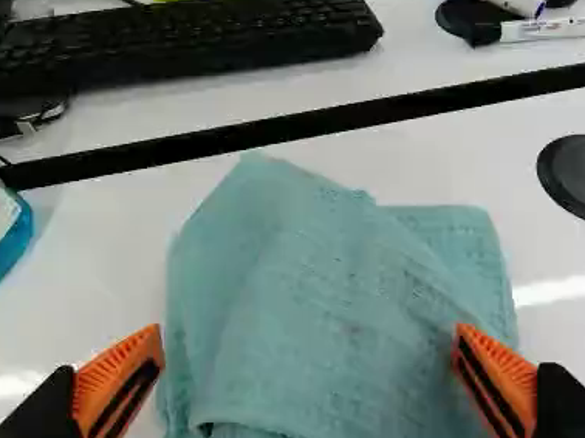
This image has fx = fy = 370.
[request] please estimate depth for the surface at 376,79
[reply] 33.8 centimeters.
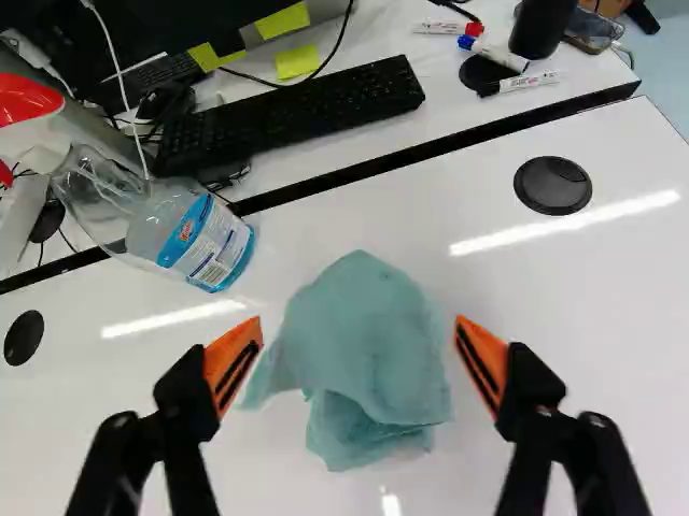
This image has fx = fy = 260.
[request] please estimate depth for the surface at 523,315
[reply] 28.7 centimeters.
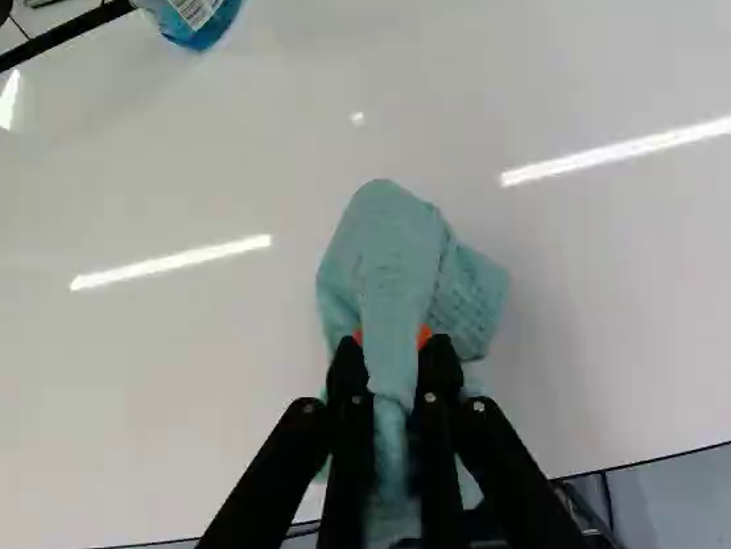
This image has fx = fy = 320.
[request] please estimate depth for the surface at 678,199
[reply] 22.8 centimeters.
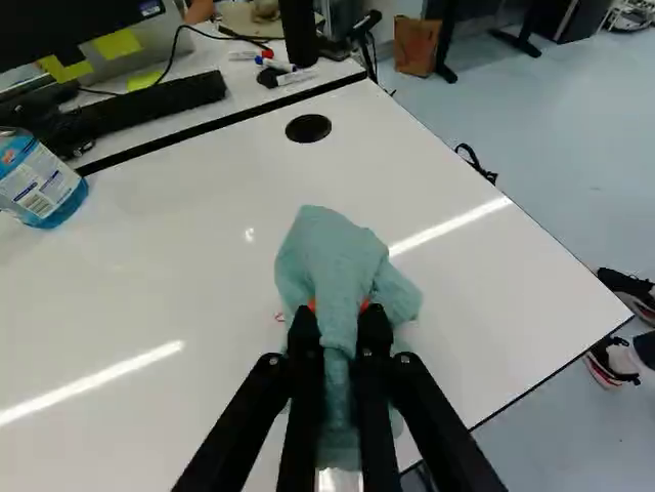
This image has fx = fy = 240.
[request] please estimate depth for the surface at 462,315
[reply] 27.5 centimeters.
